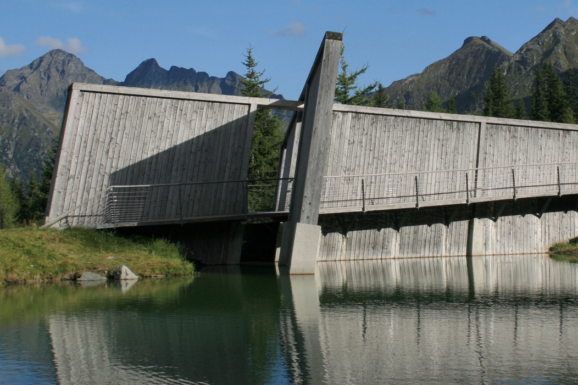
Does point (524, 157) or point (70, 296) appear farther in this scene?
point (524, 157)

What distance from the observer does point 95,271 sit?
17747mm

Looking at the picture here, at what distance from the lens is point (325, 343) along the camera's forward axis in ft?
31.5

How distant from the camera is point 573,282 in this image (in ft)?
49.9

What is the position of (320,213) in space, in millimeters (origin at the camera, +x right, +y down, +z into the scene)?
(877, 578, 20499)

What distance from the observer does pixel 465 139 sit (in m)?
21.7

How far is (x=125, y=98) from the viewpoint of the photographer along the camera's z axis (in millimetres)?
19683

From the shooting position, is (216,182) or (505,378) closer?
(505,378)

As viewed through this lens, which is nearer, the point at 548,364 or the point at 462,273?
the point at 548,364

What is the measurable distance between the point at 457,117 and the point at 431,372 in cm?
1465

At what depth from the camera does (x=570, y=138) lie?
23.1m

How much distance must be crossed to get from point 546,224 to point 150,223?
1223cm

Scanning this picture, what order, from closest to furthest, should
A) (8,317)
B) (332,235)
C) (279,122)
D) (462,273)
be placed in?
(8,317) → (462,273) → (332,235) → (279,122)

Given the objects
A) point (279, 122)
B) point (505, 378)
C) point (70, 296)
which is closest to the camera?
point (505, 378)

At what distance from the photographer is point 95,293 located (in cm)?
1522

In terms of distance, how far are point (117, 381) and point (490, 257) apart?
16.2 metres

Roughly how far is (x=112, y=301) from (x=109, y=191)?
6.24 m

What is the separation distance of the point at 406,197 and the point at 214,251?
578 centimetres

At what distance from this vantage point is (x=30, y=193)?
268 ft

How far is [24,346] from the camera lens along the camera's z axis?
10.1 metres

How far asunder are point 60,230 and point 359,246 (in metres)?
7.96

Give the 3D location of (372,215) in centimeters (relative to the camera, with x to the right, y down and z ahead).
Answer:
(240, 65, 2144)

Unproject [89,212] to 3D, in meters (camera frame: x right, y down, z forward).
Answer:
(-4.99, 0.49, 19.64)
